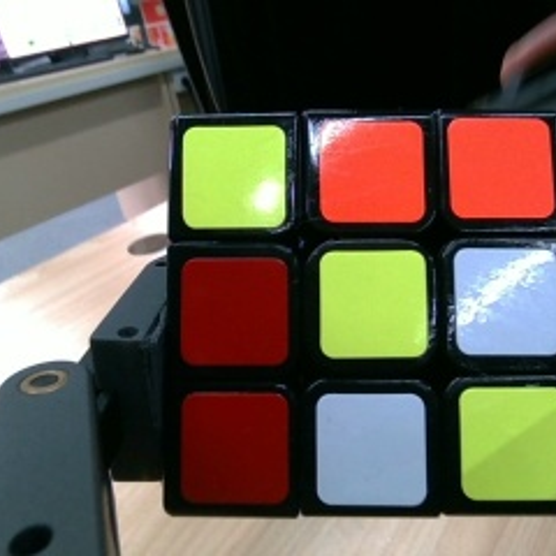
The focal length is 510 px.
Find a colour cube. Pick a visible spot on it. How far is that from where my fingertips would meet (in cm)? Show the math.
Where the fingertips would meet: at (340, 286), depth ≈ 11.2 cm
Colour cube: at (374, 399), depth ≈ 7.4 cm
Ahead = object depth - fingertip depth = 7.4 - 11.2 = -3.8 cm
Right of the fingertips ≈ 0.2 cm
Down from the fingertips ≈ 1.6 cm
Total distance = √(ahead² + right² + down²) = √((-3.8)² + 0.2² + 1.6²) = 4.1 cm
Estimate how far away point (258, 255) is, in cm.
7.7
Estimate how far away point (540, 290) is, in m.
0.074
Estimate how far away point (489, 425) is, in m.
0.073
